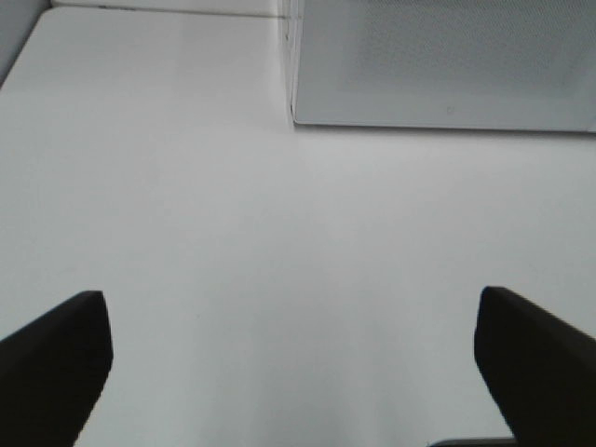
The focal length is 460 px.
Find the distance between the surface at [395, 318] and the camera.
372 millimetres.
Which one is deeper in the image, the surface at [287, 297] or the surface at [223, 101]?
The surface at [223, 101].
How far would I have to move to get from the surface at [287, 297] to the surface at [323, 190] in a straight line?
121 millimetres.
